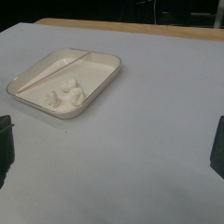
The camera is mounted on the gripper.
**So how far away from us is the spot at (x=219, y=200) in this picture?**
17 centimetres

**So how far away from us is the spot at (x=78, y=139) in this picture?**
24 centimetres

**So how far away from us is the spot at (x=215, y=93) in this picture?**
27 centimetres

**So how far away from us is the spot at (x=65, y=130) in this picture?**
25 centimetres

